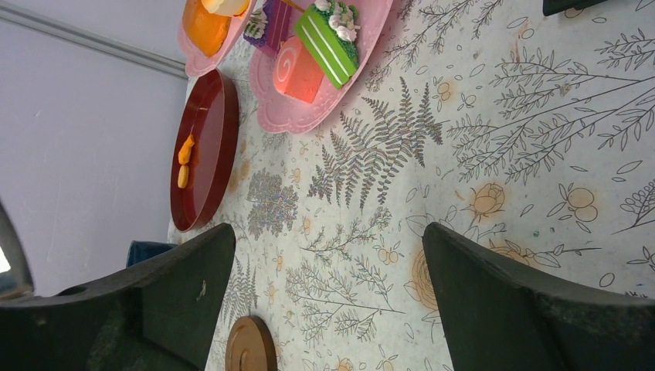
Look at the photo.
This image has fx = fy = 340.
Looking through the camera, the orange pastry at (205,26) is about twenty-nine centimetres away.
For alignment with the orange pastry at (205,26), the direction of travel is left.
